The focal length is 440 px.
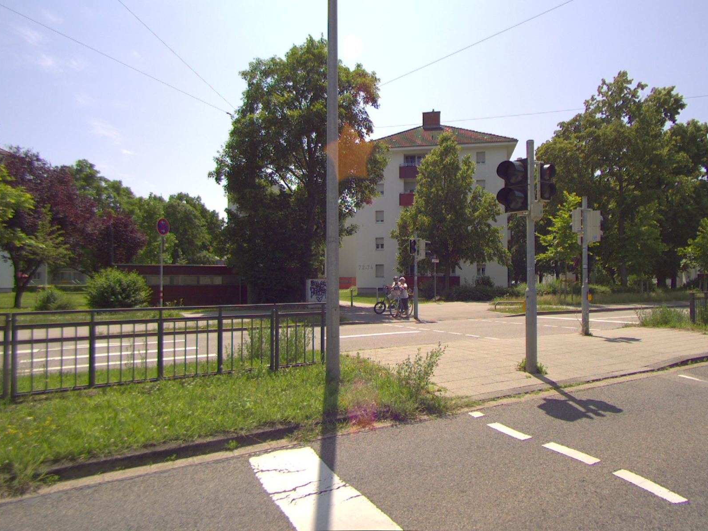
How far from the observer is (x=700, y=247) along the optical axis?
32443 millimetres

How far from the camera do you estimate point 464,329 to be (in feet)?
37.7

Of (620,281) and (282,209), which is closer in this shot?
(282,209)

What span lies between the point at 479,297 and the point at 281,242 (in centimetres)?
1239

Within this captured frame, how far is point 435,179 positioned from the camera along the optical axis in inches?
1254

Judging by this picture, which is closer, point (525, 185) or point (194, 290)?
point (525, 185)

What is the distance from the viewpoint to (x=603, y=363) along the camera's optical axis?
6.65 metres

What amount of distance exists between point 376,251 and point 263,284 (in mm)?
23395

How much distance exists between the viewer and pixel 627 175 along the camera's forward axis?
34.6 meters

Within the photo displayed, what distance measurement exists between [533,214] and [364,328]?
22.8 ft

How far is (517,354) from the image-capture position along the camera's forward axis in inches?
285

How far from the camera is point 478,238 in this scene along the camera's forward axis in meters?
29.8

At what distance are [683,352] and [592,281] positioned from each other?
28.5 metres

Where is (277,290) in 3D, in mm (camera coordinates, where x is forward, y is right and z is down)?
(22942, -3974, 1286)

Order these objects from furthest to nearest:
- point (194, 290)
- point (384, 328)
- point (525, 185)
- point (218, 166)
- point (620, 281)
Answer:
point (620, 281)
point (194, 290)
point (218, 166)
point (384, 328)
point (525, 185)

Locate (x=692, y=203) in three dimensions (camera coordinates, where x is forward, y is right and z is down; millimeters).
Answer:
(37908, 30433, -5380)

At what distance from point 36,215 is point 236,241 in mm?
15254

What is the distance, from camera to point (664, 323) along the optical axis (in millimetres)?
11483

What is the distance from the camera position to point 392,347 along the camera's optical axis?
7873mm

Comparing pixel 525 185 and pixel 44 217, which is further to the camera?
pixel 44 217

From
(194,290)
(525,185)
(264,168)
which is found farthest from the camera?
(264,168)

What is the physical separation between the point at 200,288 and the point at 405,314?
41.3 feet

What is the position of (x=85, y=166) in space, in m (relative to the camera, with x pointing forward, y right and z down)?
(63.29, -37.88, -13.47)
